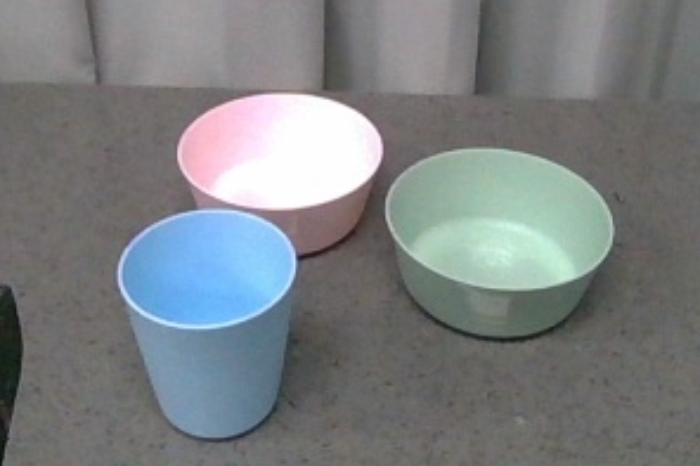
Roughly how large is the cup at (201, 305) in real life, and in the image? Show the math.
True size ≈ 10.1 cm
Edges: (185, 431), (215, 208)
Size in pixels = √((215 − 185)² + (431 − 208)²) = 225 px
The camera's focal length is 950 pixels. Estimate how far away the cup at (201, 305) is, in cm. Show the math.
Depth = focal length × true size ÷ size in pixels = 950 × 10.1 ÷ 225 = 42.6 cm
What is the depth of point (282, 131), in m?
0.609
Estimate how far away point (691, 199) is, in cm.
58.7
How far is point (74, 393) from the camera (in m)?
0.453
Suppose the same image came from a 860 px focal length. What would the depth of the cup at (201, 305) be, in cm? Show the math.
Depth = focal length × true size ÷ size in pixels = 860 × 10.1 ÷ 225 = 38.6 cm
